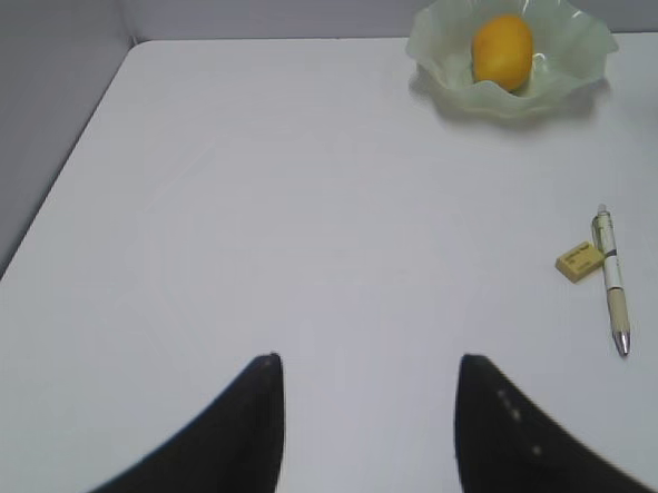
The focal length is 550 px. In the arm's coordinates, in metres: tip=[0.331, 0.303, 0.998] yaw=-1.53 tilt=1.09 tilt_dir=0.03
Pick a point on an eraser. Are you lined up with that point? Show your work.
Eraser: pixel (578, 262)
Where the gripper would land if lowered straight down: below the picture
Gap right in the picture ≈ 0.172 m
Gap up in the picture ≈ 0.220 m
Picture right, in the arm's axes = (cos(yaw), sin(yaw)) = (cos(-1.53), sin(-1.53)) = (0.041, -0.999)
Picture up, in the arm's axes = (-sin(yaw), cos(yaw)) = (0.999, 0.041)
Move = gap right × picture right + gap up × picture up = 0.172 × (0.041, -0.999) + 0.220 × (0.999, 0.041) = (0.227, -0.163) m
New position = tip + move = (0.331, 0.303) + (0.227, -0.163) = (0.558, 0.140) m
Length of the move = √(0.227² + (-0.163)²) = 0.279 m
Lined up (within 0.02 m)? 0.279 ≥ 0.02, so no
